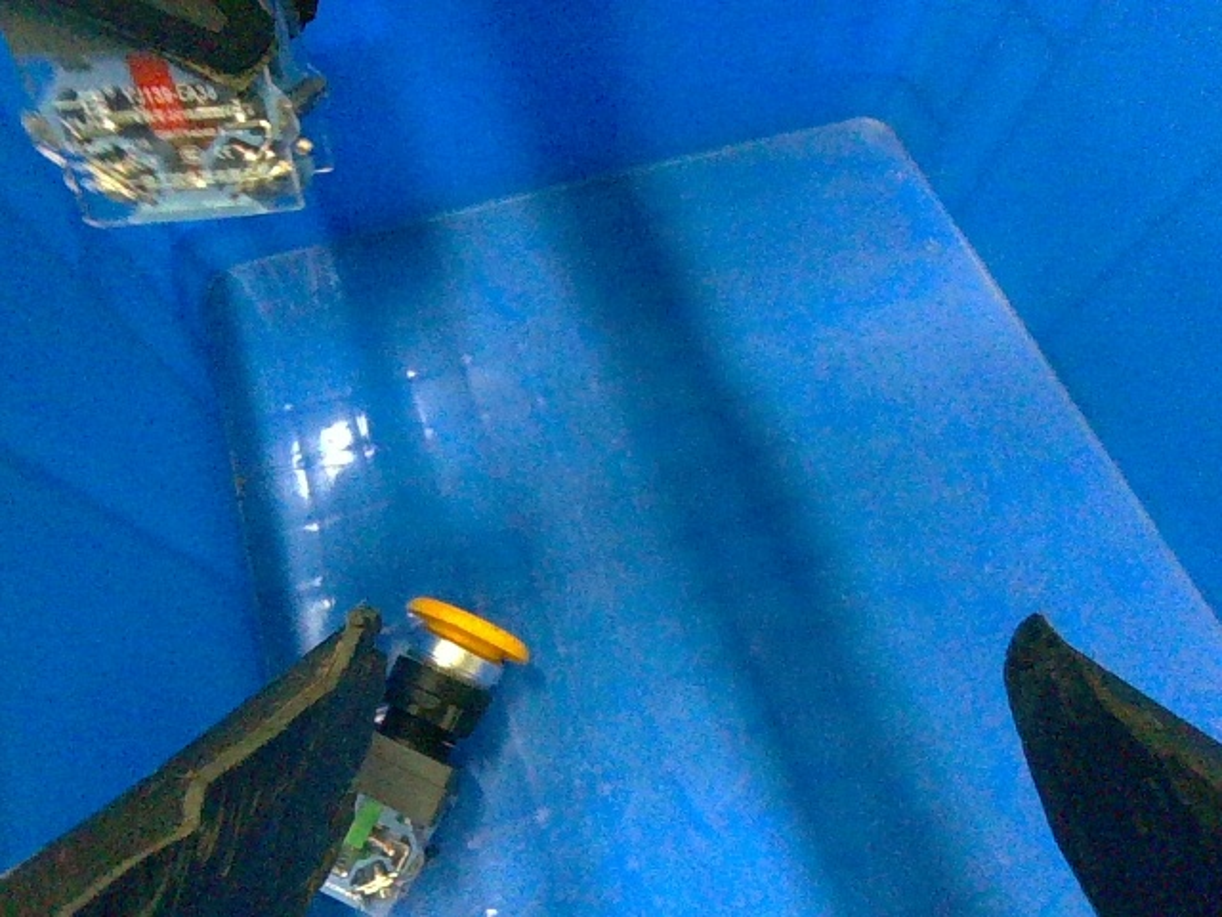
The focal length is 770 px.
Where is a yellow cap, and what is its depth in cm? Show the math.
Location: (455, 625)
Endpoints: (409, 602), (525, 660)
Size in pixels = √((525 − 409)² + (660 − 602)²) = 130 px
True size ≈ 3.7 cm
Depth = focal length × true size ÷ size in pixels = 770 × 3.7 ÷ 130 = 21.9 cm
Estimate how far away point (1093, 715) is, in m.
0.083
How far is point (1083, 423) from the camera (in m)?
0.288
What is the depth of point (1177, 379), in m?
0.246
